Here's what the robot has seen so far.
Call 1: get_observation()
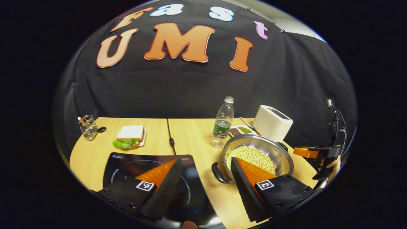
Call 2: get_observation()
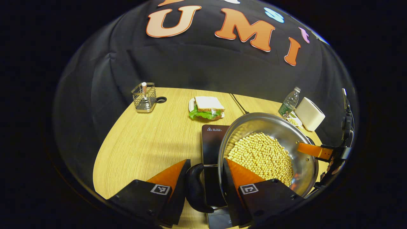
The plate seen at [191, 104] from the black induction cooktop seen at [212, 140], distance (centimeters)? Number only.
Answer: 22.7
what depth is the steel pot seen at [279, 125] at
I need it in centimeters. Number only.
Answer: 21.9
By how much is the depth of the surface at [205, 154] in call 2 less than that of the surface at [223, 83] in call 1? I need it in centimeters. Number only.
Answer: 37.9
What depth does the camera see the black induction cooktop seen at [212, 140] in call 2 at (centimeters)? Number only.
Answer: 25.8
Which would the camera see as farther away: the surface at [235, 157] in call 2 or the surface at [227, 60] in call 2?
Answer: surface at [227, 60] in call 2
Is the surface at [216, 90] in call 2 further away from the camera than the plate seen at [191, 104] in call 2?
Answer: yes
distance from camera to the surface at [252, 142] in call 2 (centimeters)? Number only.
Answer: 21.5
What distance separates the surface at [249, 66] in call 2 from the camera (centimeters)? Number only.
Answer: 48.9
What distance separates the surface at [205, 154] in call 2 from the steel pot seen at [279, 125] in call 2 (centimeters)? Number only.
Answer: 21.7
